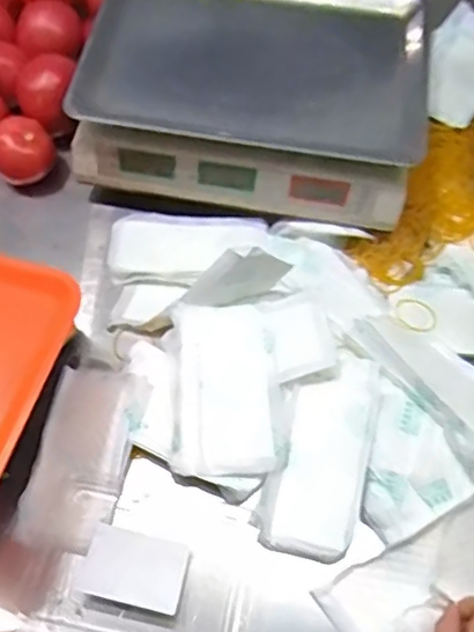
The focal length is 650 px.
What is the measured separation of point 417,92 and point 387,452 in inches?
13.97

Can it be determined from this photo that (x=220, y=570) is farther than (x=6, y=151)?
No

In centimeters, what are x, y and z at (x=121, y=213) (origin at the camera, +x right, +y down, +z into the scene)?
(-12.6, -11.1, 71.1)

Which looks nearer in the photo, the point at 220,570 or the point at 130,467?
the point at 220,570

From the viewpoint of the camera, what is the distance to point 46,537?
1.684 feet

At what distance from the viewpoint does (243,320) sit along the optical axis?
601 mm

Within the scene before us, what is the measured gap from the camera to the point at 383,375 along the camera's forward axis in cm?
57.2

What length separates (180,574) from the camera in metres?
0.507

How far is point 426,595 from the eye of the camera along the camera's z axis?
508mm

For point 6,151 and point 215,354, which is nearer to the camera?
point 215,354

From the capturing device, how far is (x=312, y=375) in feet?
1.915

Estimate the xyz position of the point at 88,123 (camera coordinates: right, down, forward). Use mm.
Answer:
(-145, -187, 638)

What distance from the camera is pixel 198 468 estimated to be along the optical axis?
0.540 metres

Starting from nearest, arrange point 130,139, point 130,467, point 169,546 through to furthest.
point 169,546 → point 130,467 → point 130,139

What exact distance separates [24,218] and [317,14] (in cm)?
38.9

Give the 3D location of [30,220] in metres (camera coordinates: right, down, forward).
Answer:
(-0.232, -0.107, 0.726)

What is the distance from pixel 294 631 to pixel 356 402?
0.637ft

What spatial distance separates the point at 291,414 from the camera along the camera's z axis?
22.35 inches

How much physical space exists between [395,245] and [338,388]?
186mm

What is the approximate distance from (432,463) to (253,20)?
0.492 metres

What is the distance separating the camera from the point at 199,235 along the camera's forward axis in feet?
2.254

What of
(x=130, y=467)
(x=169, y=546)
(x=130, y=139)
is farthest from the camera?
(x=130, y=139)

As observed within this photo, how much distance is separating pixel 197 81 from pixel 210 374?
0.300m
